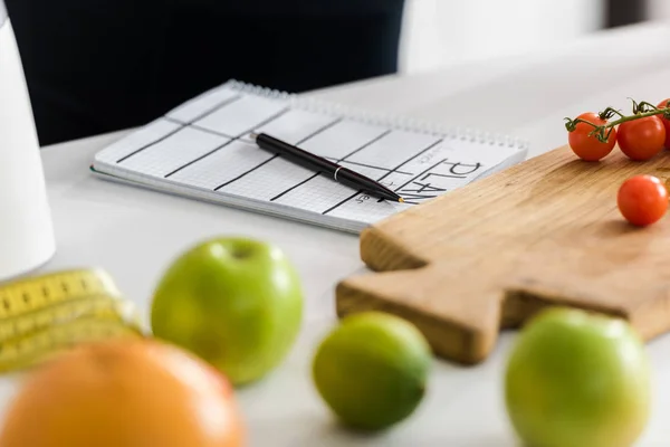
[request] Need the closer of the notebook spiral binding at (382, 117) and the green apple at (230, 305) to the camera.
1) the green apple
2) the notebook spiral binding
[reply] 1
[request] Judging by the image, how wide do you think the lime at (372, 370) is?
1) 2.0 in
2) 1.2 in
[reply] 1
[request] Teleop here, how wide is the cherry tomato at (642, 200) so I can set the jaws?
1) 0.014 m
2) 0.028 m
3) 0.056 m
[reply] 2
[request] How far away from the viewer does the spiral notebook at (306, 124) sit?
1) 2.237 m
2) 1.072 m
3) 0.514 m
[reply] 2
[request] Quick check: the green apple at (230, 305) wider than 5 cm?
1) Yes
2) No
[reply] 1
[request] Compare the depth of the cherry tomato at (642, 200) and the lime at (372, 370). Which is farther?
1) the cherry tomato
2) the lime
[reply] 1
